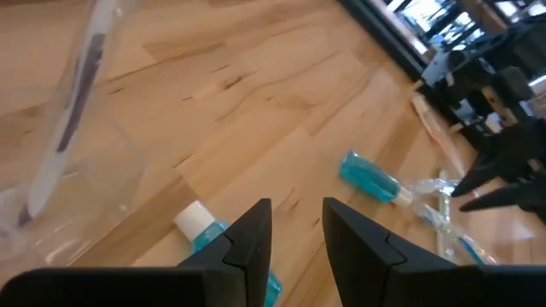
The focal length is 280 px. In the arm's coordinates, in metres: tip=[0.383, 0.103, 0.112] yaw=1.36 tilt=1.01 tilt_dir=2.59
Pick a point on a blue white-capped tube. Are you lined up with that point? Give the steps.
Blue white-capped tube: at (200, 226)
Where the gripper would land, going straight down: (208, 263)
Error right in the picture ~ -0.013 m
Error up in the picture ~ 0.022 m
Picture right, in the arm's axes = (cos(yaw), sin(yaw)) = (cos(1.36), sin(1.36)) = (0.209, 0.978)
Picture up, in the arm's axes = (-sin(yaw), cos(yaw)) = (-0.978, 0.209)
Move = error right * picture right + error up * picture up = -0.013 * (0.209, 0.978) + 0.022 * (-0.978, 0.209) = (-0.024, -0.008) m
Goal = tip + move = (0.383, 0.103) + (-0.024, -0.008) = (0.359, 0.095) m
Distance to move = sqrt((-0.024)**2 + (-0.008)**2) = 0.025 m
Lined up (within 0.02 m)? 0.025 >= 0.02, so no
